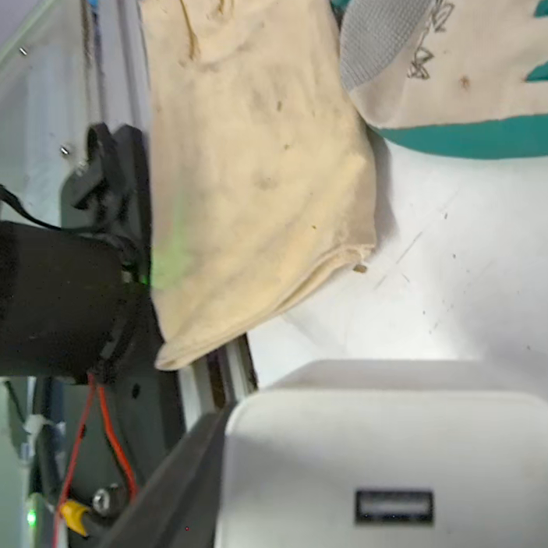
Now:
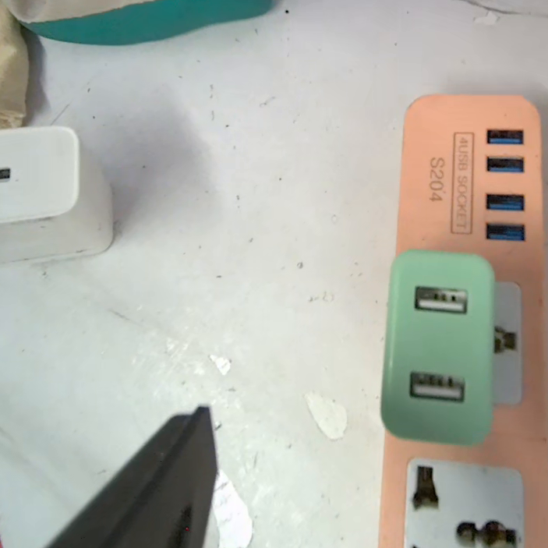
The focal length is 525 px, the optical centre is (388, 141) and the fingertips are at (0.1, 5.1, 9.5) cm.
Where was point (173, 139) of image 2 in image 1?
out of view
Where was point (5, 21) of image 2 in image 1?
[353, 123]
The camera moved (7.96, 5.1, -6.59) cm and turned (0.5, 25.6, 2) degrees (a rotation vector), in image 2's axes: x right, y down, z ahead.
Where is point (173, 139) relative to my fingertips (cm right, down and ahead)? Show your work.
Same point in image 1: out of view, so can't triangulate
Depth by eye: about 23.7 cm
Right of the camera = (x - centre x) * depth / focal length = (173 - 388) * 23.7 / 525 = -9.7 cm
Down from the camera = (y - centre y) * depth / focal length = (139 - 141) * 23.7 / 525 = -0.1 cm
Offset = (right, down, depth) - fingertips = (-9.7, -0.1, 23.7) - (0.1, 5.1, 9.5) = (-9.8, -5.2, 14.2) cm
If I closed now, would that point be between the fingertips? no
